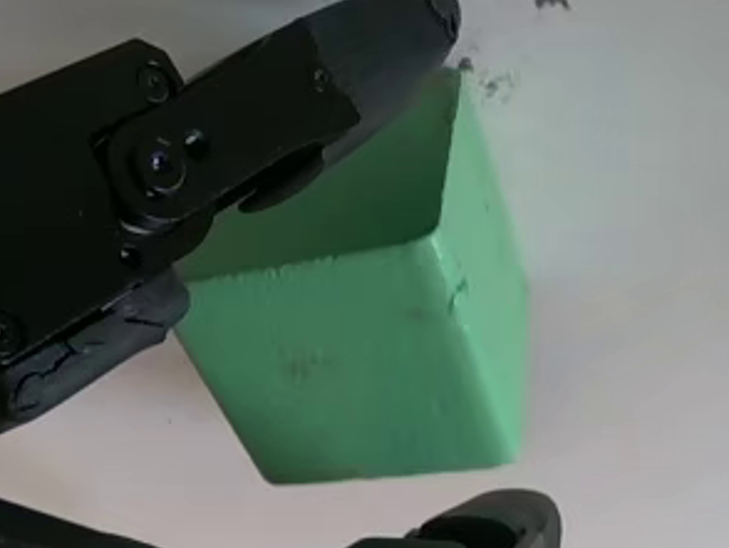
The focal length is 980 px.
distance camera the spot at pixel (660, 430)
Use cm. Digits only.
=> 21.7
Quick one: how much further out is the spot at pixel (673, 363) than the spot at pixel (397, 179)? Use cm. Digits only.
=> 5.7
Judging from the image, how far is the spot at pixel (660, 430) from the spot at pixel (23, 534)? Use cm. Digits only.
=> 17.8
